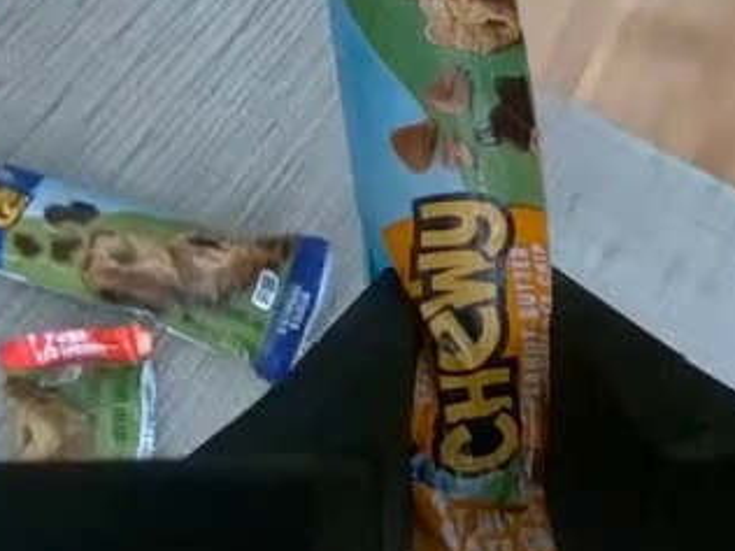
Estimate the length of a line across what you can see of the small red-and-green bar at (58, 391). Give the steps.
Actual size ≈ 3.9 cm
Endpoints: (3, 391), (154, 391)
Size in the image = 154 - 3 = 151 px
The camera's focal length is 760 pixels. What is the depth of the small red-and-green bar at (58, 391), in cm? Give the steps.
Depth = focal length * actual size / size in the image = 760 * 3.9 / 151 = 19.6 cm
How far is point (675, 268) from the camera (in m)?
0.236
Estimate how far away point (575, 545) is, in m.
0.077
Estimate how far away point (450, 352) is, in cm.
9.1
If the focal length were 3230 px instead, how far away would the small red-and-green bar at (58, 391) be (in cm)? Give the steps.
Depth = focal length * actual size / size in the image = 3230 * 3.9 / 151 = 83.4 cm
